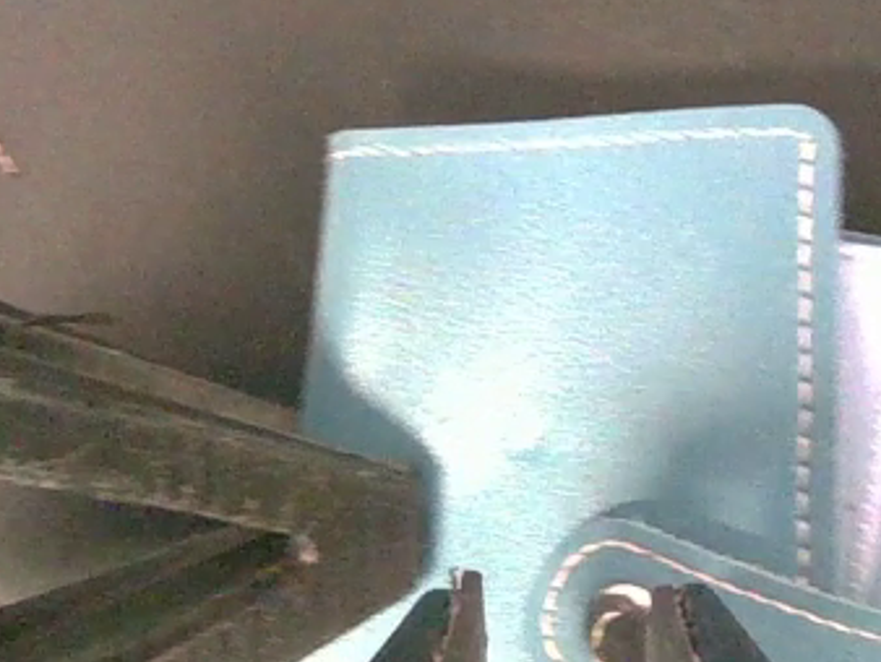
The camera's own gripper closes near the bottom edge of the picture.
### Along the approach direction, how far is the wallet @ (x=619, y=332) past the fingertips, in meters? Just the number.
0.030

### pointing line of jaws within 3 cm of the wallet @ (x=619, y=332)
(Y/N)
Y

